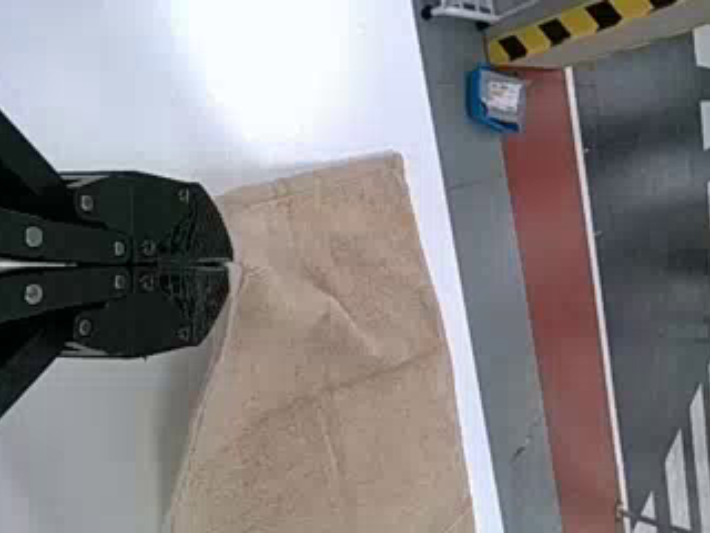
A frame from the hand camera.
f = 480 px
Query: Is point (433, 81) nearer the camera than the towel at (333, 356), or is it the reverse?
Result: the towel at (333, 356)
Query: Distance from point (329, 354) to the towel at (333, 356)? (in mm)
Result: 5 mm
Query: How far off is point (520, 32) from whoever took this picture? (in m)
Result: 1.920 m
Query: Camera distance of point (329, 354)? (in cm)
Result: 38.5 cm
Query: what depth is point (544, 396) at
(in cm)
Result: 233.7 cm
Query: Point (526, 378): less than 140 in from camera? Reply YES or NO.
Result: YES
